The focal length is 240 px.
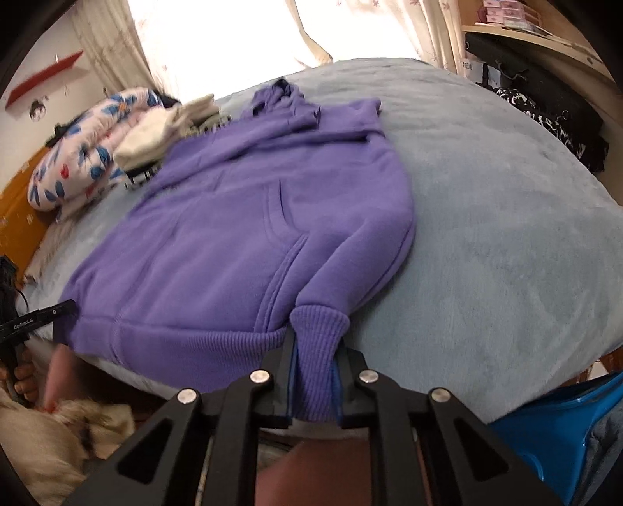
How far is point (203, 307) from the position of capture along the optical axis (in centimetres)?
14.5

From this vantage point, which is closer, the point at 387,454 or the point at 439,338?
the point at 387,454

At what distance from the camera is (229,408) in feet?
0.198

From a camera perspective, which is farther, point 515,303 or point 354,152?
point 354,152

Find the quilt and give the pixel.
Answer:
(78, 155)

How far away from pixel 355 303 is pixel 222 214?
0.181 metres

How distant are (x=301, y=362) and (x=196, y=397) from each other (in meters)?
0.048

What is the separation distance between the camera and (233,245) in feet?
0.637

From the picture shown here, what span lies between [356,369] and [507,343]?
0.318ft

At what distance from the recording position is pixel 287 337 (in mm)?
107

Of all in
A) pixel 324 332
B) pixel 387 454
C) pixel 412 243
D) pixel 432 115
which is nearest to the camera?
pixel 387 454

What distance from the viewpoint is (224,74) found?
3.330 feet

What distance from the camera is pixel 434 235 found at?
0.534ft

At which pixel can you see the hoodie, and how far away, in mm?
[253, 218], 218 mm

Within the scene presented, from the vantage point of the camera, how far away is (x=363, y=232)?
14.8 cm

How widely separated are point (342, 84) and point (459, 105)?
398 millimetres

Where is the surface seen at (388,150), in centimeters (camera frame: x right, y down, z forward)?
(9.0, -14.0, 24.8)

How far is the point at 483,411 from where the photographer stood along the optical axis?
84 millimetres

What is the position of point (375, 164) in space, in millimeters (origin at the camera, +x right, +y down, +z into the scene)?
(70, -114, 240)
